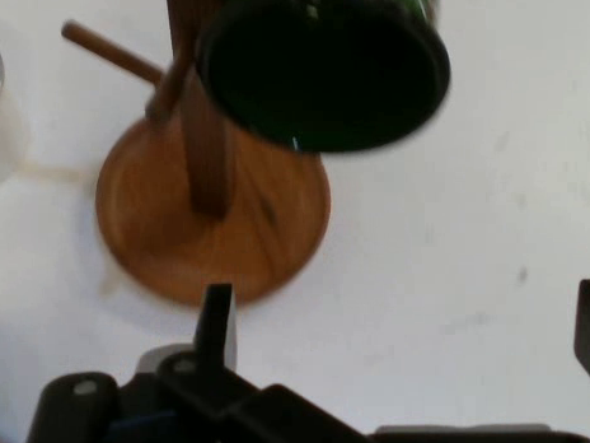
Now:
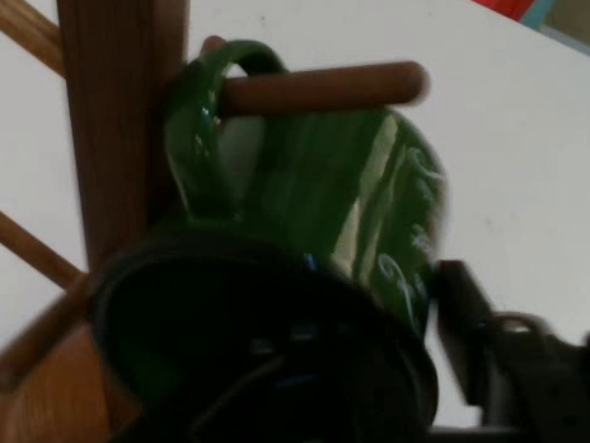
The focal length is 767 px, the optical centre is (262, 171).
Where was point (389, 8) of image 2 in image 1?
out of view
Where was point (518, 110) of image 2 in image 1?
out of view
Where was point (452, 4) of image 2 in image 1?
out of view
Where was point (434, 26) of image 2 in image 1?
out of view
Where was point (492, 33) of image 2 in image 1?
out of view
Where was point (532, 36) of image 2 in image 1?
out of view
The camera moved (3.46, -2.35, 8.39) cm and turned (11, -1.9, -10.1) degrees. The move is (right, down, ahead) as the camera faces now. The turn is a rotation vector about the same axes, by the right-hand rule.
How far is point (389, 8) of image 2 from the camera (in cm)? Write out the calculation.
Same point in image 1: out of view, so can't triangulate
Estimated depth ~ 64.4 cm
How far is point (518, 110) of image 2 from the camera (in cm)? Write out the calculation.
Same point in image 1: out of view, so can't triangulate
Estimated depth ~ 58.2 cm
